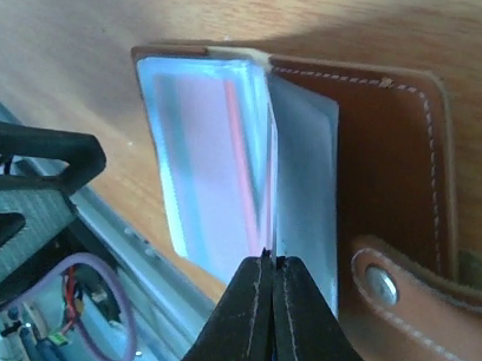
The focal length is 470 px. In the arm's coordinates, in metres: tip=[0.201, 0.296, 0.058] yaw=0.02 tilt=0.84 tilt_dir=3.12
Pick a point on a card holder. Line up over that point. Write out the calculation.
Card holder: pixel (429, 308)
Spot straight below the gripper: (376, 212)
Error right in the picture ≈ 0.024 m
Error up in the picture ≈ -0.005 m
Picture right, in the arm's axes = (cos(yaw), sin(yaw)) = (cos(0.02), sin(0.02)) = (1.000, 0.020)
Picture up, in the arm's axes = (-sin(yaw), cos(yaw)) = (-0.020, 1.000)
Move = error right * picture right + error up * picture up = 0.024 * (1.000, 0.020) + (-0.005) * (-0.020, 1.000) = (0.024, -0.005) m
Target = tip + move = (0.201, 0.296) + (0.024, -0.005) = (0.225, 0.291) m
Distance to move = sqrt(0.024^2 + (-0.005)^2) = 0.025 m
Lined up already (within 0.02 m)? 0.025 >= 0.02, so no
